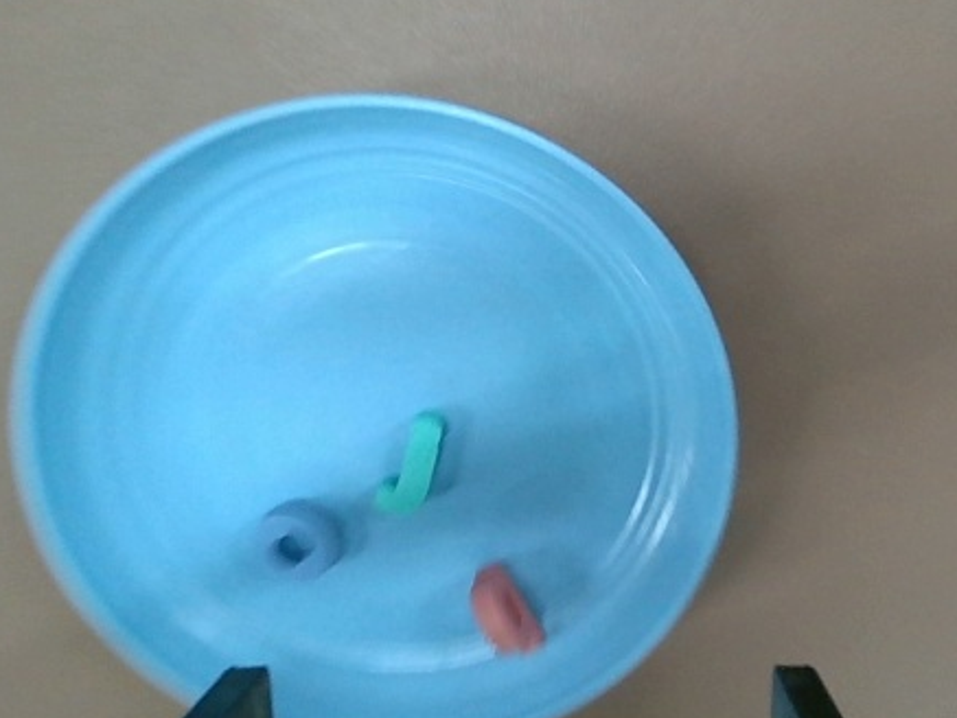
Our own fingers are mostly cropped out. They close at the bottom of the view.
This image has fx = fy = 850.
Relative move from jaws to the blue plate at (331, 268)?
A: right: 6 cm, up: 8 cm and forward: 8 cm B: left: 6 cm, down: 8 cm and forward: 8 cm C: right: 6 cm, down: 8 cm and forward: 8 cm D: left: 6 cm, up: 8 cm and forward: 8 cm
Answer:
D
